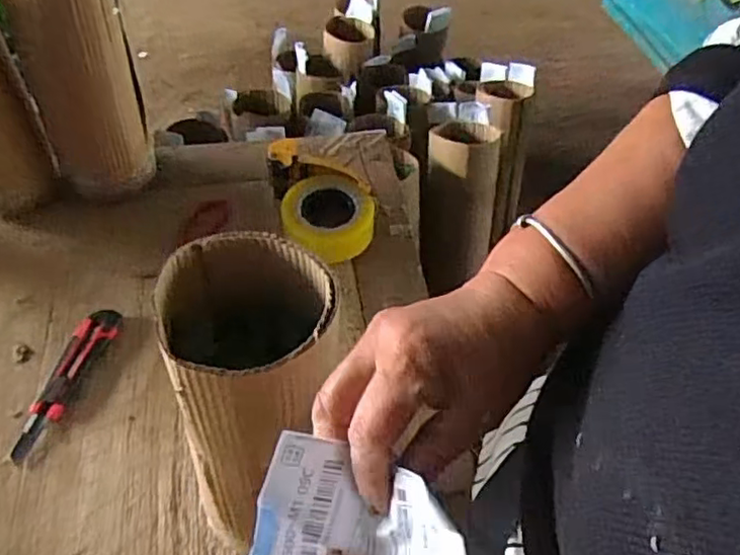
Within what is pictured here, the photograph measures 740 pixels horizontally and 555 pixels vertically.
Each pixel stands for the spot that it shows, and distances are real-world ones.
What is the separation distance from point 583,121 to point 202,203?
5.107ft

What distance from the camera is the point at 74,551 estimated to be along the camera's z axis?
1.967 feet

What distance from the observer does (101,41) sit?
66.9 cm

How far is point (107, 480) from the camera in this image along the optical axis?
64.1cm

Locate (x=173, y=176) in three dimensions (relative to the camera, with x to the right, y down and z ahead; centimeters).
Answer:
(-26.7, -13.7, 87.0)

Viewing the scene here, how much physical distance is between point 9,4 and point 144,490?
490 mm

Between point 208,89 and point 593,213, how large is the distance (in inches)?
72.77

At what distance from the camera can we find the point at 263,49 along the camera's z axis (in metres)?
2.110

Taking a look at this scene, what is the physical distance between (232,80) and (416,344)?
1907 mm

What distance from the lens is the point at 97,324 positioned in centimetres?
73.1

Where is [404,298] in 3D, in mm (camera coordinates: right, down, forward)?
(43, 26, 800)

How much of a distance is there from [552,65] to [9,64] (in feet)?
6.897

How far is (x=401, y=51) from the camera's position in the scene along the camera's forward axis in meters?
1.605

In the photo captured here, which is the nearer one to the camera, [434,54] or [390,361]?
[390,361]

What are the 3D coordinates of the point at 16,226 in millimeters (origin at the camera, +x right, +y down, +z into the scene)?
(-443, -64, 805)

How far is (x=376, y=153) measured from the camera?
0.939 metres

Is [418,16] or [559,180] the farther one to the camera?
[559,180]

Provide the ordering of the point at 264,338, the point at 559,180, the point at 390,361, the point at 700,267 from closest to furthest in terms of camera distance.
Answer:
the point at 700,267
the point at 390,361
the point at 264,338
the point at 559,180

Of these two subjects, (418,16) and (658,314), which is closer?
(658,314)

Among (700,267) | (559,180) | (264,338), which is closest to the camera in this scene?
(700,267)

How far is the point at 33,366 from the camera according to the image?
0.705 m

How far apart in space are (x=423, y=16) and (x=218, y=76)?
737mm

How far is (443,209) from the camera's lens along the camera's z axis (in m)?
1.265
